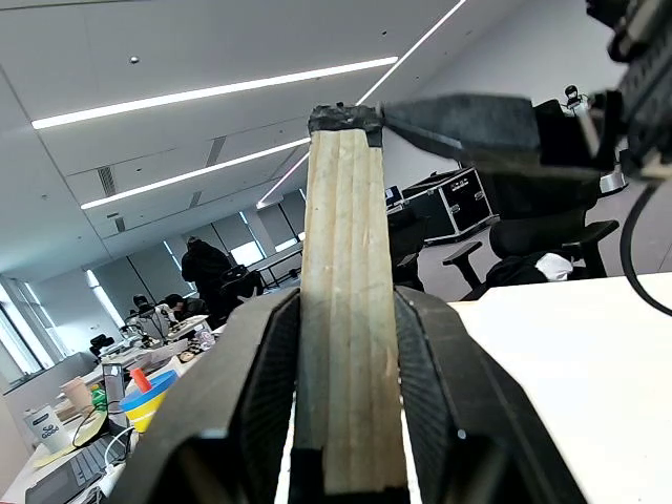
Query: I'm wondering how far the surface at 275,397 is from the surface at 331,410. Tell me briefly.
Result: The surface at 331,410 and the surface at 275,397 sit about 16 mm from each other.
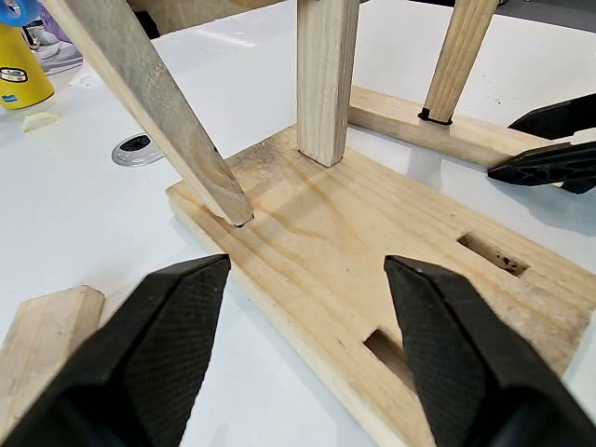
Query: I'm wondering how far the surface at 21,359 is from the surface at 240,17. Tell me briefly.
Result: The surface at 240,17 and the surface at 21,359 sit about 698 mm from each other.
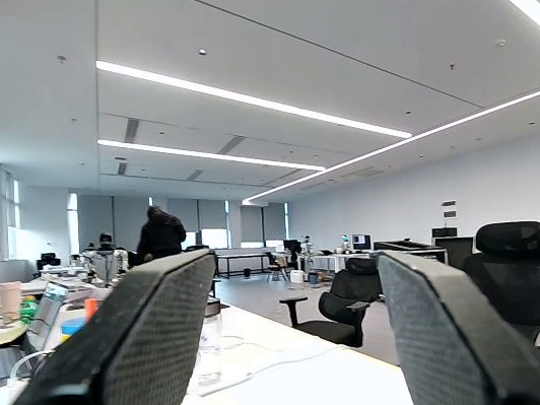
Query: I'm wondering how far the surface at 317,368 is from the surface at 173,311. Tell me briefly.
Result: The surface at 173,311 and the surface at 317,368 sit about 745 mm from each other.
